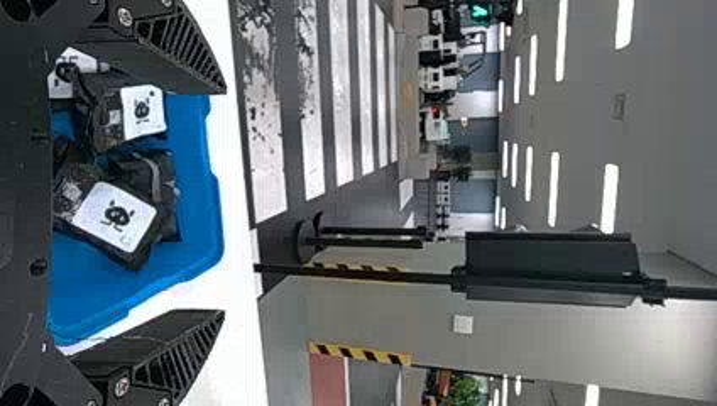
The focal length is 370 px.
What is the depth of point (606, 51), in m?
4.077
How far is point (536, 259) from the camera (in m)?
1.640
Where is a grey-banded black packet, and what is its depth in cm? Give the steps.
Location: (105, 215)
Endpoints: (89, 243), (120, 185)
Apparent span = sqrt((120 - 89)**2 + (243 - 185)**2) = 66 px
Physical span ~ 6.7 cm
Depth = focal length * physical span / apparent span = 370 * 6.7 / 66 = 37.6 cm
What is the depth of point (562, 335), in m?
2.320
